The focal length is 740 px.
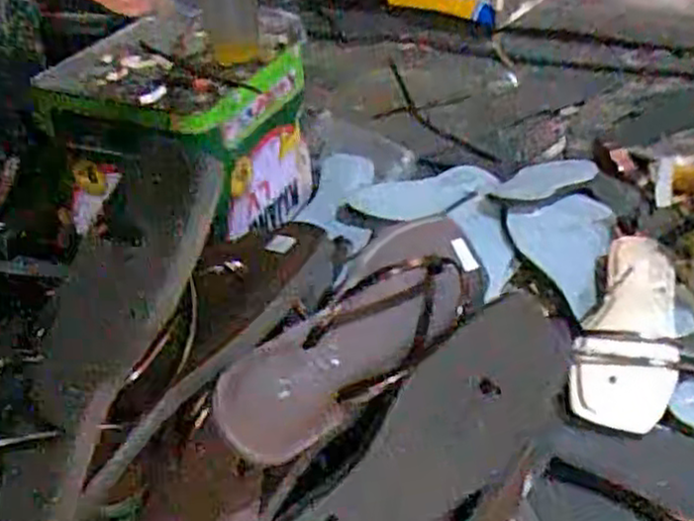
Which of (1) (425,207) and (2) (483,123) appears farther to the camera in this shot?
(2) (483,123)

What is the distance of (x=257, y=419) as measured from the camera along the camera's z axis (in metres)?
0.421

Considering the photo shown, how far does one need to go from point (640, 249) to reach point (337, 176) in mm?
391

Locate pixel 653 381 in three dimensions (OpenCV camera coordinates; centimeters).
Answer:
(29.3, 11.7, 71.9)

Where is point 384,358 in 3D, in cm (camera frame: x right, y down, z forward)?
(2.3, 6.0, 45.1)

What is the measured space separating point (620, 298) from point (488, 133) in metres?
0.548

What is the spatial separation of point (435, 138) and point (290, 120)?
15.86 inches

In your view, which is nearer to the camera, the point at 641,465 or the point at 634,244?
the point at 641,465

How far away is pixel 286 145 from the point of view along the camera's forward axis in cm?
91.6

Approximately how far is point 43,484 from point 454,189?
0.682 meters

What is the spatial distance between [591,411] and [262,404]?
0.389m

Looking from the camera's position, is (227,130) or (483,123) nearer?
(227,130)

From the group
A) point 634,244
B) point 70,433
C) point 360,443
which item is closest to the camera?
point 70,433

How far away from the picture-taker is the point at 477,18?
4.927ft

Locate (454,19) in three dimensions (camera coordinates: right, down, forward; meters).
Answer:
(0.207, -0.465, 1.462)

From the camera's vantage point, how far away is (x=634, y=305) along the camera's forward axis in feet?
2.541

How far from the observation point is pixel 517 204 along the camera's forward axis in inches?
37.27

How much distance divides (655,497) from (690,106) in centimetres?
83.4

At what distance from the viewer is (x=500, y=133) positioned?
1259 millimetres

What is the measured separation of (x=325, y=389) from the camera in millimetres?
440

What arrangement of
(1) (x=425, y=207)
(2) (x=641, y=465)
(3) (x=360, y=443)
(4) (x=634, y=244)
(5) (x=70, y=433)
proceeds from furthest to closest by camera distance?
1. (1) (x=425, y=207)
2. (4) (x=634, y=244)
3. (2) (x=641, y=465)
4. (3) (x=360, y=443)
5. (5) (x=70, y=433)

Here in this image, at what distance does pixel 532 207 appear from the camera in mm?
946

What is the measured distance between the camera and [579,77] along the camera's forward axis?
1245mm
